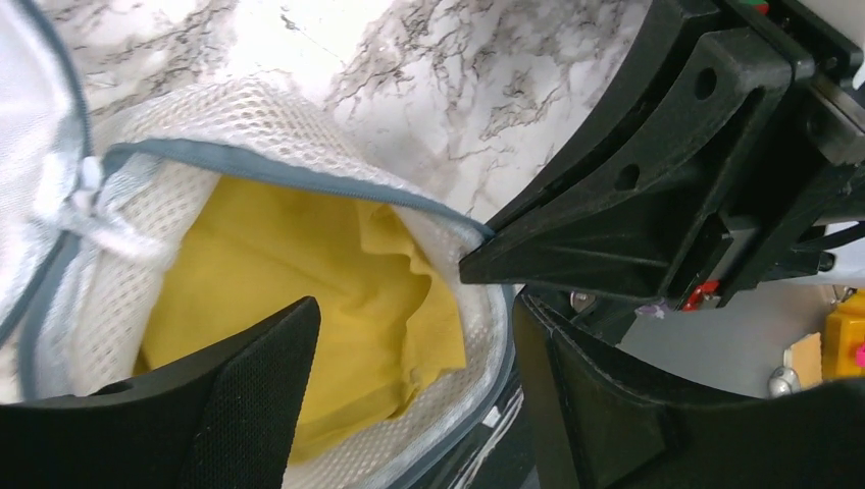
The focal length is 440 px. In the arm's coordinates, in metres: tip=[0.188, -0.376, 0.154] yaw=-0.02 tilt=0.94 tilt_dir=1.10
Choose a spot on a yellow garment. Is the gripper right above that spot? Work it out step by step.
Yellow garment: pixel (284, 245)
Spot straight below the gripper: (356, 285)
Error right in the image ≈ -0.028 m
Error up in the image ≈ 0.018 m
Image right, in the arm's axes = (cos(yaw), sin(yaw)) = (cos(-0.02), sin(-0.02)) = (1.000, -0.020)
Image up, in the arm's axes = (-sin(yaw), cos(yaw)) = (0.020, 1.000)
Move = error right * image right + error up * image up = -0.028 * (1.000, -0.020) + 0.018 * (0.020, 1.000) = (-0.028, 0.019) m
Goal = tip + move = (0.188, -0.376) + (-0.028, 0.019) = (0.160, -0.357) m
Distance to move = sqrt((-0.028)^2 + 0.019^2) = 0.034 m
Lined up (within 0.02 m)? 0.034 >= 0.02, so no
